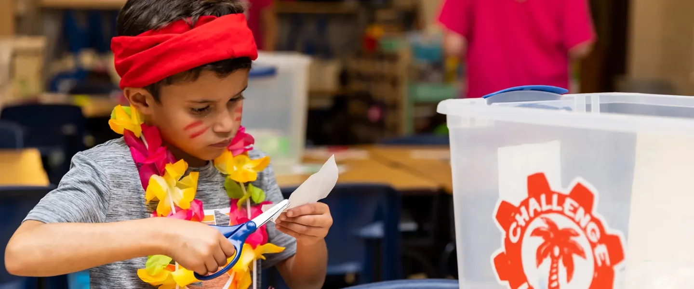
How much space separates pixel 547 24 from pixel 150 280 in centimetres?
187

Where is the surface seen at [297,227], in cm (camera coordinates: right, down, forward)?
(-7, 11, 96)

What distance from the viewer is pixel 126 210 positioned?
983 millimetres

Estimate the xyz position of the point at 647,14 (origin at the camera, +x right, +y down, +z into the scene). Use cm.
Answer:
(226, -98, 541)

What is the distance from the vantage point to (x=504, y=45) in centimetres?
252

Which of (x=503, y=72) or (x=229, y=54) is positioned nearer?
(x=229, y=54)

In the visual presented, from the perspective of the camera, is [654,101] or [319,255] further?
[319,255]

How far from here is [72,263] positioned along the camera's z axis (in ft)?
2.44

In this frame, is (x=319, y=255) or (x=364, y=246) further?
(x=364, y=246)

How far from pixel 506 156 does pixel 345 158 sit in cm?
188

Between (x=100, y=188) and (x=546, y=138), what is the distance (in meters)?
0.57

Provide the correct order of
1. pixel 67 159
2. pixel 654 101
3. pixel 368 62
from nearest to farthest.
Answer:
pixel 654 101, pixel 67 159, pixel 368 62

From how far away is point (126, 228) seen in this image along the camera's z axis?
752 millimetres

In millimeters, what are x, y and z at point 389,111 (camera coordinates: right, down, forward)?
(327, -253, 5531)

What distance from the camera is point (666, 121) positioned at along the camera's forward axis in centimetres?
60

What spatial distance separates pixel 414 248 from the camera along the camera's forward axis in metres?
2.41

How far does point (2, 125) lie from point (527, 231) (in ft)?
7.76

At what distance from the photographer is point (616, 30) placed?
591cm

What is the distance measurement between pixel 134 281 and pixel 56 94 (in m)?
4.23

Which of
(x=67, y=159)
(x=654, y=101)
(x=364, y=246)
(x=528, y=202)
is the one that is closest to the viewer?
(x=528, y=202)

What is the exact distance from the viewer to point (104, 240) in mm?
746

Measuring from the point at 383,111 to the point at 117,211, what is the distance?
4763mm

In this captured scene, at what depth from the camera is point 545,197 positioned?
0.70 m
